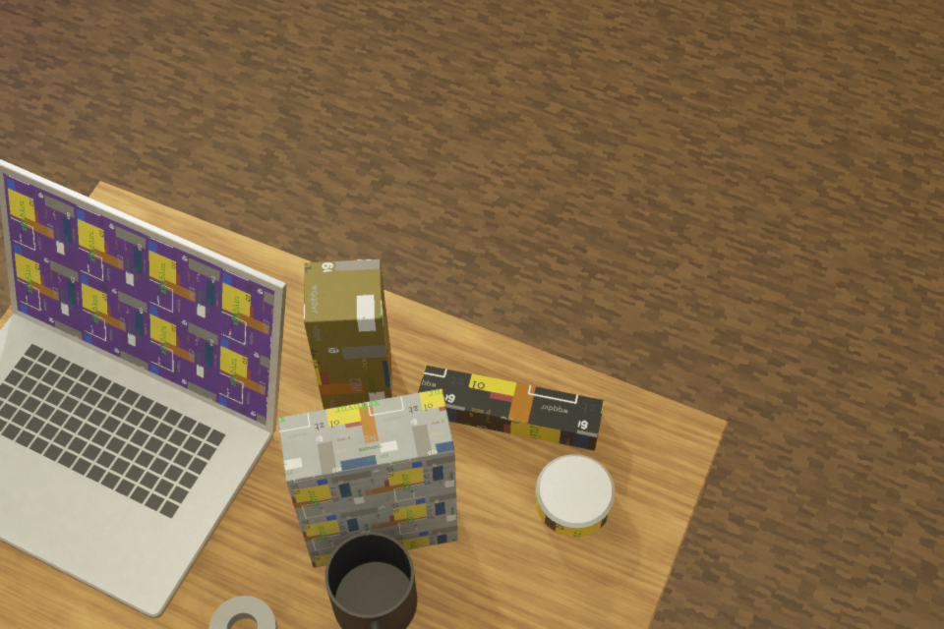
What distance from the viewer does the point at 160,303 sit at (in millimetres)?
1425

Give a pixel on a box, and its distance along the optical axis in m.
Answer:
(516, 407), 1.461 m

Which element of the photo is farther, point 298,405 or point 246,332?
point 298,405

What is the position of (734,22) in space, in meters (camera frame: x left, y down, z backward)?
(-0.595, -0.664, -3.001)

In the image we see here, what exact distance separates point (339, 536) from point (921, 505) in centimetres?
143.4

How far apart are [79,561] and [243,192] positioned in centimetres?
146.4

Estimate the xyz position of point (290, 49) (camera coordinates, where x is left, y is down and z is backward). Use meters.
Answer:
(0.407, -0.594, -2.964)

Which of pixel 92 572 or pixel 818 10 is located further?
pixel 818 10

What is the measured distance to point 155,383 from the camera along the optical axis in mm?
1505

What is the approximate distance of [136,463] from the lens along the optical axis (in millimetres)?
1456

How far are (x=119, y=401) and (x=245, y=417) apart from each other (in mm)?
147

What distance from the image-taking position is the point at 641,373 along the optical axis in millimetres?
2546

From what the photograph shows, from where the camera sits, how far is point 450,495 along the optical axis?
4.299 ft

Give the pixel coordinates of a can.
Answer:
(574, 495)

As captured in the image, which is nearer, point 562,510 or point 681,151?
point 562,510

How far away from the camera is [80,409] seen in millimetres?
1488

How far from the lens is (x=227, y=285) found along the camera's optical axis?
136.3 cm

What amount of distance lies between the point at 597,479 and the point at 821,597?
107.0cm

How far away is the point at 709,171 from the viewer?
278.9cm
